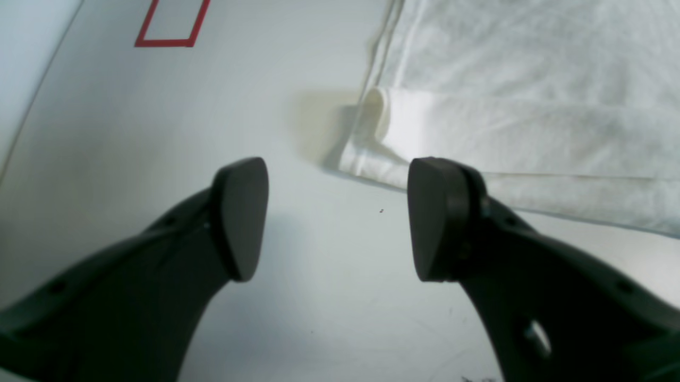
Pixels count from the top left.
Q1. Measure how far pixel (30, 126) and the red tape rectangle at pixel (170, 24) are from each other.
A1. 0.220m

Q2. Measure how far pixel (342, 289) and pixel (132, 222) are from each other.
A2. 0.211m

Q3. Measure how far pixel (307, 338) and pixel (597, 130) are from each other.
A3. 0.245m

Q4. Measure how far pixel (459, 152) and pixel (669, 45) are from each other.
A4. 0.167m

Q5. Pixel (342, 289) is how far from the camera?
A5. 0.204m

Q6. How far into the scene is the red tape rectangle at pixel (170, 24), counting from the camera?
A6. 0.340m

